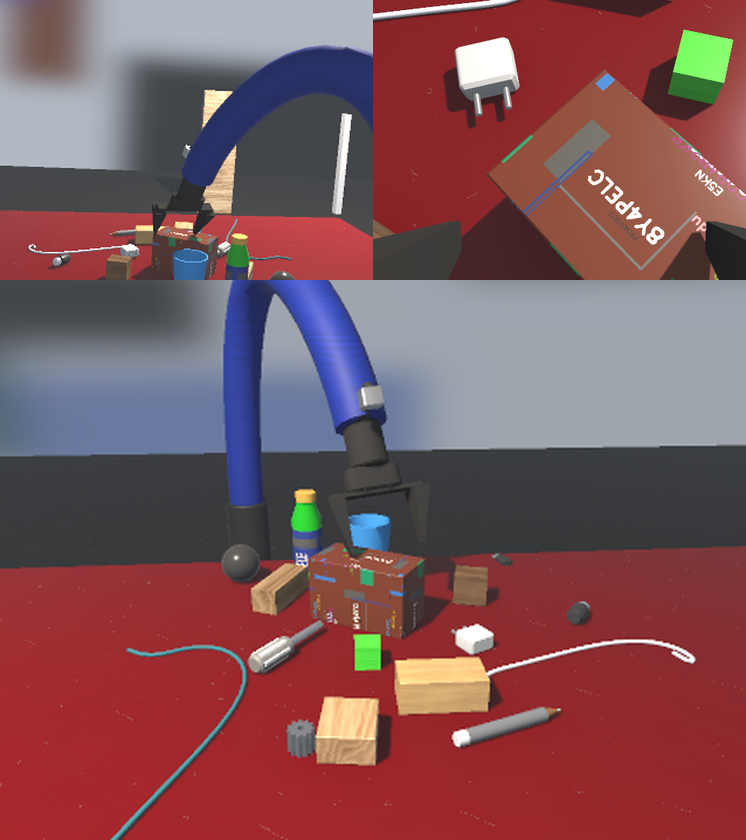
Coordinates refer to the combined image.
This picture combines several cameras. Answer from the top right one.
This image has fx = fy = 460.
Query: Distance of the plug at (487, 71) from camera < 13 centimeters? (Y/N)
Result: N
Query: The box at (623, 190) or the cube at (700, 67), which one's closer?
Result: The box is in front.
Query: Would you say the surface at (693, 274) sits under 20 centimeters away from the camera? (Y/N)
Result: Y
Query: Range to the surface at (666, 75)? In centimeters, please.
Result: Somewhere near 29 centimeters.
Query: Estimate how far from the lens the surface at (674, 84) is. In centimeters, please.
Result: Roughly 28 centimeters from the viewpoint.
Query: How far is the cube at (700, 67) from the plug at (487, 71)? In centimeters, please.
Result: They're about 13 centimeters apart.
Query: Could you estimate how far the surface at (489, 106) is from the camera? In centimeters, please.
Result: Roughly 30 centimeters.
